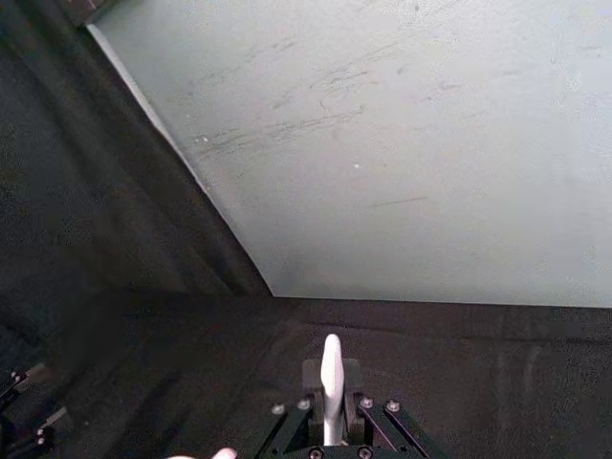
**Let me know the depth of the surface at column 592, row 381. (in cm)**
28.3

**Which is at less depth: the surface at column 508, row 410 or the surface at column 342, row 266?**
surface at column 508, row 410

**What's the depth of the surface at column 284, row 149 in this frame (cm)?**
75.9

